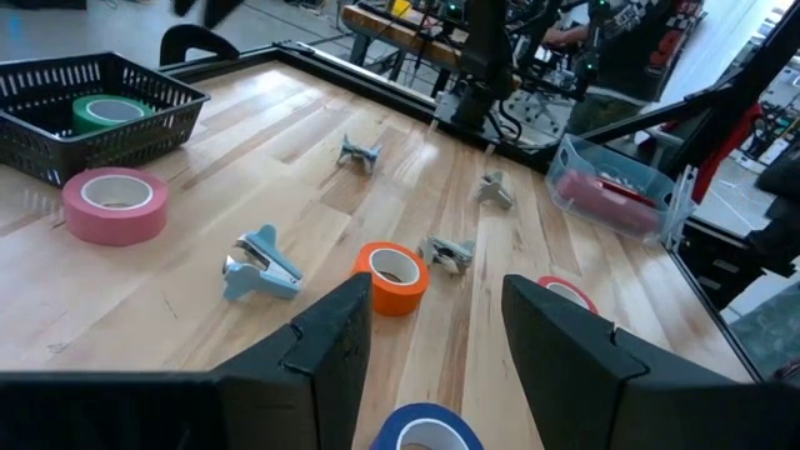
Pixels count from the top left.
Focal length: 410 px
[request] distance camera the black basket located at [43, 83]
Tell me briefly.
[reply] About 0.346m.
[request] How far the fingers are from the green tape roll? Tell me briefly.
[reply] 0.405m, roughly.
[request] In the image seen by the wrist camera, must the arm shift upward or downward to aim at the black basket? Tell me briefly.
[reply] It's up.
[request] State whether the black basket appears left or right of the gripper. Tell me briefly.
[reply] My answer: left.
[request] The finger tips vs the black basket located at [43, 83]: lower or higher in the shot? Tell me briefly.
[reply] The finger tips are lower in the shot.
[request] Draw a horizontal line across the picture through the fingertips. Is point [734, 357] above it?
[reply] No.
